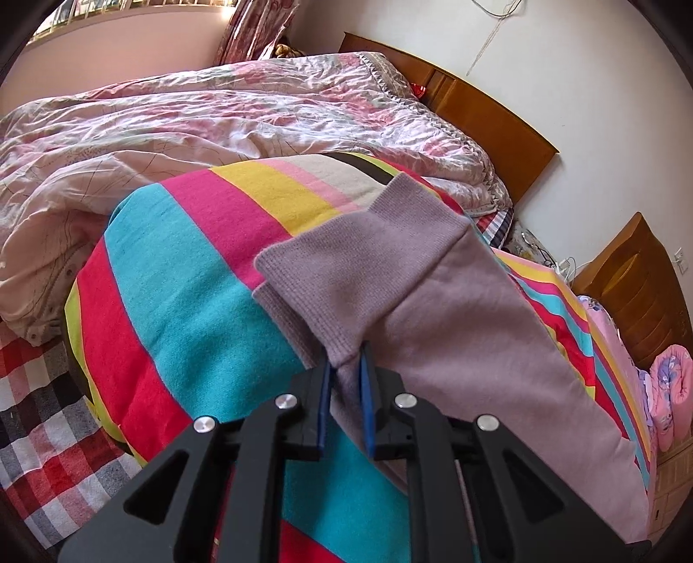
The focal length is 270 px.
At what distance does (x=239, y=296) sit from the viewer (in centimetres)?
12.6

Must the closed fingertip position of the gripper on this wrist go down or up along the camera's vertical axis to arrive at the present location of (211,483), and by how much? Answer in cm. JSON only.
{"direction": "down", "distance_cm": 1.8}

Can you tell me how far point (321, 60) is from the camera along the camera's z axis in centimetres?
101.0

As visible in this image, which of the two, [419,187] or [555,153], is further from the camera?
[555,153]

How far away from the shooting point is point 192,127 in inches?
14.48

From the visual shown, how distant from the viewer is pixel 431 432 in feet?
0.21

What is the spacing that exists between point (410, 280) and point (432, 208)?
0.209 ft

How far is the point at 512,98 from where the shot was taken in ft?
3.19

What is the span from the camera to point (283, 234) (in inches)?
6.19

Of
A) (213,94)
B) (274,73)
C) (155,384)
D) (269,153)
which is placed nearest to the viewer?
(155,384)

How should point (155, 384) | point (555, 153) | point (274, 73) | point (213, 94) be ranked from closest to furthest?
point (155, 384)
point (213, 94)
point (274, 73)
point (555, 153)

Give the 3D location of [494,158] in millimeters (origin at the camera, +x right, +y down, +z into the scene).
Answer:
(822, -698, 1182)

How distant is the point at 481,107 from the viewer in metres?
1.07

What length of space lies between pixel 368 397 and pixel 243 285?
0.08 metres

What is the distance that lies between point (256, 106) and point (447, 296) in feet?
2.75

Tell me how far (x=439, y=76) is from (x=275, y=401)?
169.6cm

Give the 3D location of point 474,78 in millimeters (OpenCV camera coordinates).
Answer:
(729, -1163, 1028)

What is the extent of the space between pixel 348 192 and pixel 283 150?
0.27 m

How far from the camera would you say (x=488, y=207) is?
3.302ft

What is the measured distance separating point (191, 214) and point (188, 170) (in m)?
0.23

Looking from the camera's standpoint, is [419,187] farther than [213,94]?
No

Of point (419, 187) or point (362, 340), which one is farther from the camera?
point (419, 187)

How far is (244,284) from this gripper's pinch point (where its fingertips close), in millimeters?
63

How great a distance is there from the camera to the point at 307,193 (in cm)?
19.1

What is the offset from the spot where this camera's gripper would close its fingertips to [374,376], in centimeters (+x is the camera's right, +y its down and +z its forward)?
(1.1, -0.1, -3.6)

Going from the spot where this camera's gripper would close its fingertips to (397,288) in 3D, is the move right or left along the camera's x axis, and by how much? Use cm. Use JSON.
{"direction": "right", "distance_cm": 2.8}

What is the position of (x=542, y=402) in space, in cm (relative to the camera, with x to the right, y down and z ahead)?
(13.9, 8.3, 13.8)
